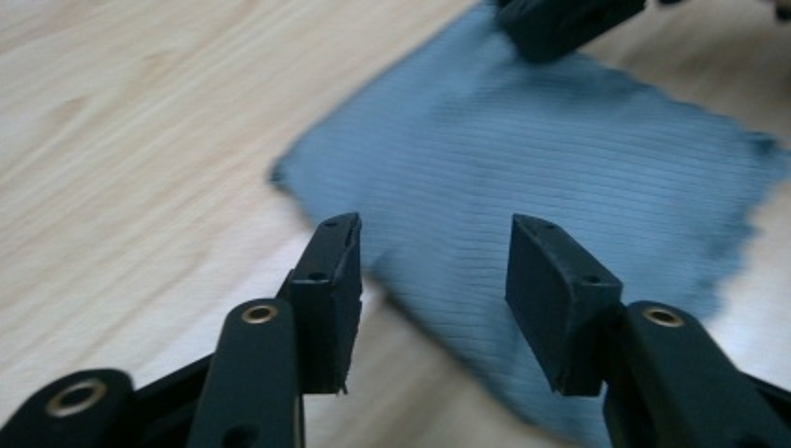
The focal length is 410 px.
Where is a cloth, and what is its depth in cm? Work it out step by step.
Position in the image: (560, 176)
Edge pixels: (393, 67), (694, 315)
Apparent span = √((694 − 393)² + (315 − 67)²) = 390 px
Real span ≈ 13.1 cm
Depth = focal length × real span / apparent span = 410 × 13.1 / 390 = 13.8 cm
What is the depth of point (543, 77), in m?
0.156
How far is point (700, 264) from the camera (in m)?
0.121
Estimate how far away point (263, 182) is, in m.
0.141
